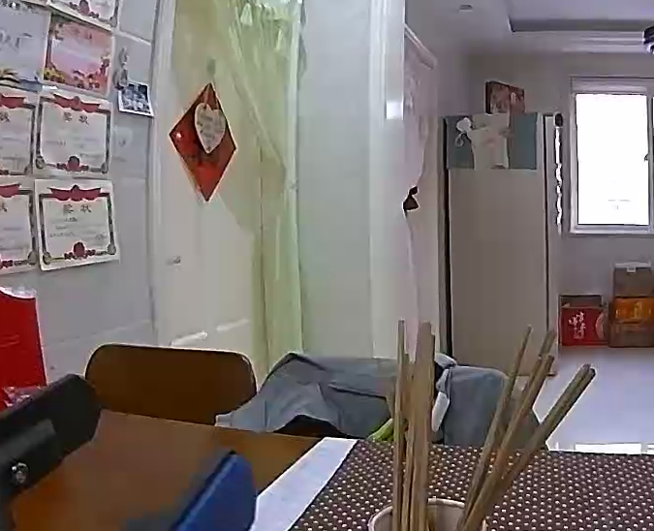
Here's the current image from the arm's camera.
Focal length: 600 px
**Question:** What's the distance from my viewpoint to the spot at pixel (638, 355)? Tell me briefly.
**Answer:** 3.61 m, roughly.

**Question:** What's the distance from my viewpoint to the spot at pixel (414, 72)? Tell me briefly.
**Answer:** 2.98 m, roughly.

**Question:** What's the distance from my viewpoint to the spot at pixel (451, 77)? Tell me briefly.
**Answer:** 3.78 m, roughly.

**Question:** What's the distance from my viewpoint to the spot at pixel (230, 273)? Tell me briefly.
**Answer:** 2.31 m, roughly.

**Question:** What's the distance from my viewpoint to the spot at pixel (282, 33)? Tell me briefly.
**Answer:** 2.43 m, roughly.

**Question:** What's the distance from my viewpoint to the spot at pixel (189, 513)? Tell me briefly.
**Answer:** 0.09 m, roughly.

